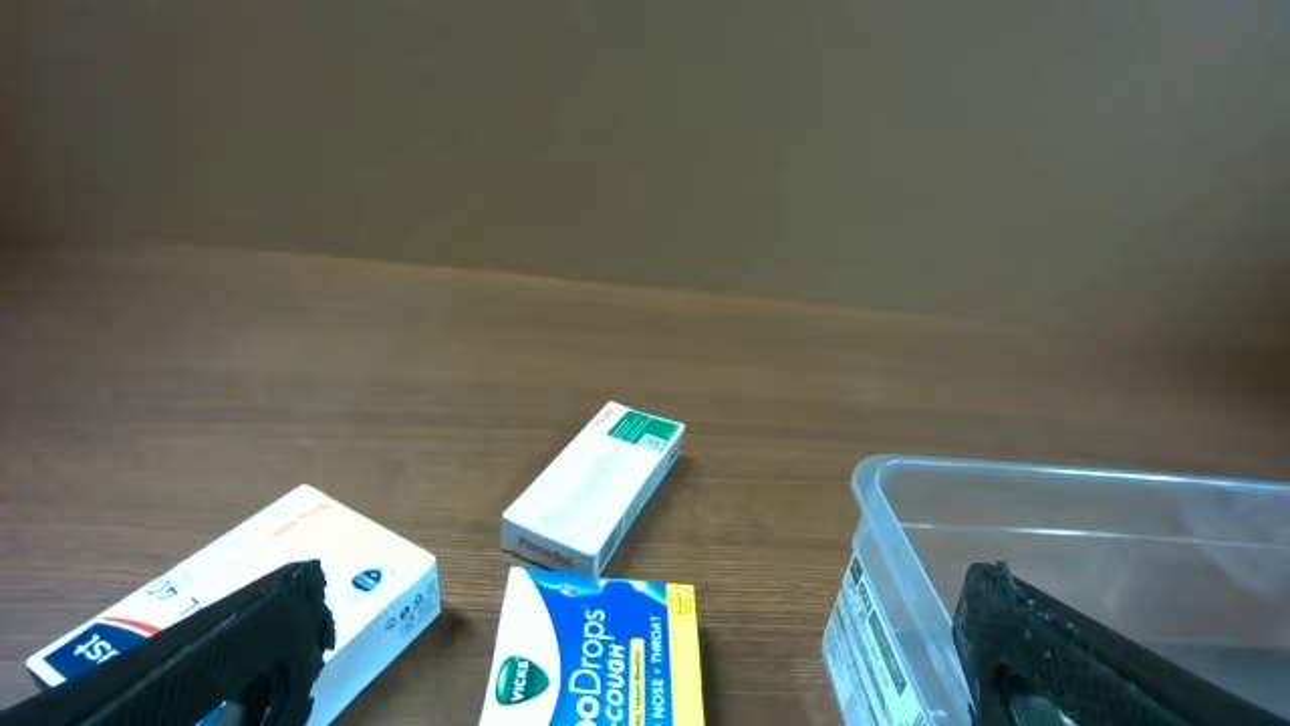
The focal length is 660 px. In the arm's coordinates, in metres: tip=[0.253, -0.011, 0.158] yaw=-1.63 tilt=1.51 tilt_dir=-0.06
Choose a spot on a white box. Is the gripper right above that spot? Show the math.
White box: at (567, 523)
Going straight down, the gripper lands: below the image
Offset right in the image ≈ -0.018 m
Offset up in the image ≈ 0.162 m
Image right, in the arm's axes = (cos(yaw), sin(yaw)) = (cos(-1.63), sin(-1.63)) = (-0.059, -0.998)
Image up, in the arm's axes = (-sin(yaw), cos(yaw)) = (0.998, -0.059)
Move = offset right × image right + offset up × image up = -0.018 × (-0.059, -0.998) + 0.162 × (0.998, -0.059) = (0.163, 0.008) m
Goal = tip + move = (0.253, -0.011) + (0.163, 0.008) = (0.416, -0.003) m
Length of the move = √(0.163² + 0.008²) = 0.163 m
Lined up (within 0.02 m)? 0.163 ≥ 0.02, so no
